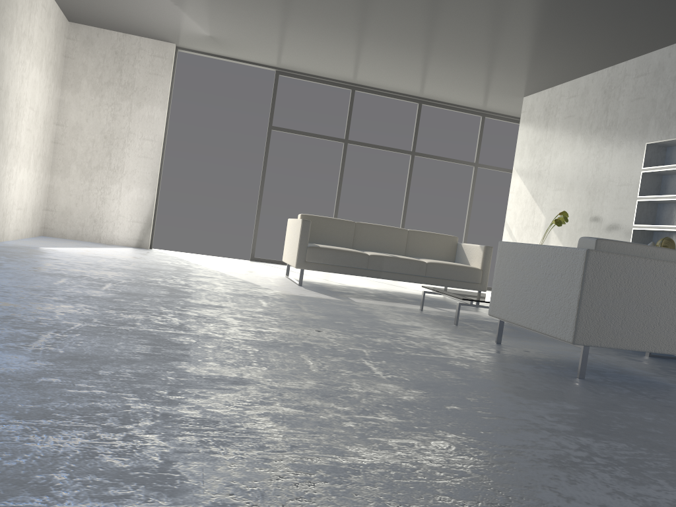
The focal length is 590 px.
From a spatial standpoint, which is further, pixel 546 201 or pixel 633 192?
pixel 546 201

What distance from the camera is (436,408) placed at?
185 centimetres

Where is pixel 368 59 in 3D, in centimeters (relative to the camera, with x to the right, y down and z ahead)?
(35, -219, 660)

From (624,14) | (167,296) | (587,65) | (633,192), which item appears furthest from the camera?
(587,65)

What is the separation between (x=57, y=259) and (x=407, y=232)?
326 cm

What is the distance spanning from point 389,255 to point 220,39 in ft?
10.7

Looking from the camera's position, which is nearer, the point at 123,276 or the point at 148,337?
the point at 148,337

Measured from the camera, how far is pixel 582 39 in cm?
516

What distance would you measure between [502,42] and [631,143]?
59.3 inches

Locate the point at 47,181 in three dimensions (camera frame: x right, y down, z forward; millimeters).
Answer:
(-3359, -829, 6777)

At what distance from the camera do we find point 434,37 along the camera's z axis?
5630 mm

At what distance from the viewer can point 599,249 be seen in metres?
2.72

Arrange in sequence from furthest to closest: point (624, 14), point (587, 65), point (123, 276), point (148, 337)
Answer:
point (587, 65) > point (624, 14) > point (123, 276) > point (148, 337)

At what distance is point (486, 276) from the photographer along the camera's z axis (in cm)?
561

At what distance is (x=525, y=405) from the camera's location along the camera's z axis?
6.71ft

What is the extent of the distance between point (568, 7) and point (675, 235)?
210 cm

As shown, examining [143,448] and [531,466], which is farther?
[531,466]

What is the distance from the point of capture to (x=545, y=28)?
198 inches

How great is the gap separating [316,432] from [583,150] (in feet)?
17.7

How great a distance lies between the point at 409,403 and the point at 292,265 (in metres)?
3.52

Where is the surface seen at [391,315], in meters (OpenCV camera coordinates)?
(0.37, 0.43, 4.04)

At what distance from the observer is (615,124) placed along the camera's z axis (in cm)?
556

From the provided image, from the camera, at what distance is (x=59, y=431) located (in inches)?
49.4
